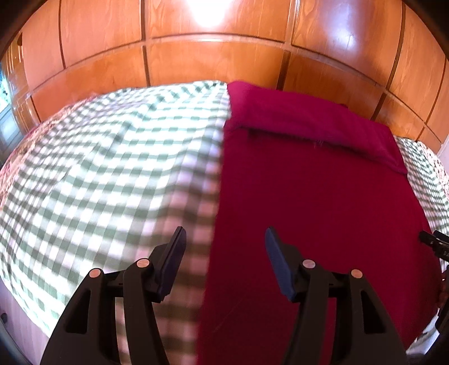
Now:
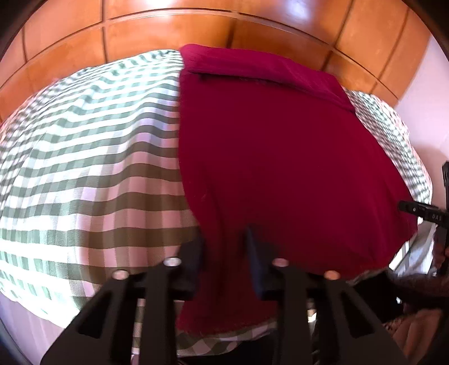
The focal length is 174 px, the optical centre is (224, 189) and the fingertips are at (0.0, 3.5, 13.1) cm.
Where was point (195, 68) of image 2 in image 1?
[243, 122]
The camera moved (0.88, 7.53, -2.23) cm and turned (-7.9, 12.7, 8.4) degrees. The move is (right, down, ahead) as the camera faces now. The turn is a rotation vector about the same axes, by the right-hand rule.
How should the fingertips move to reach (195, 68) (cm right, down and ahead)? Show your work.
Same point in image 1: (243, 122)
Lens distortion: too large to triangulate
Depth ≈ 23.5 cm
Right of the camera ≈ -4.8 cm
Down from the camera ≈ -20.1 cm
Offset = (right, down, depth) − fingertips = (-4.8, -20.1, 23.5) − (0.0, 3.5, 13.1) = (-4.8, -23.6, 10.4) cm
Would the fingertips close on that exact spot? no
